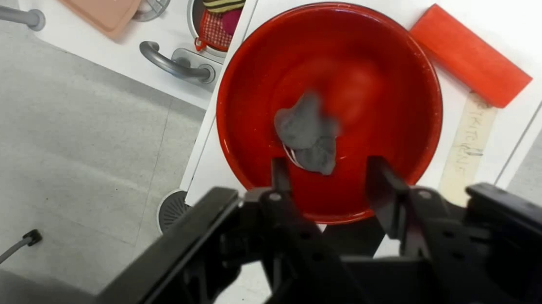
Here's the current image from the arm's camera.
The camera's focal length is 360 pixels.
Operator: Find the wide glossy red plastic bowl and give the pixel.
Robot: (390, 124)
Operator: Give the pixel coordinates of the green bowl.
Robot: not visible
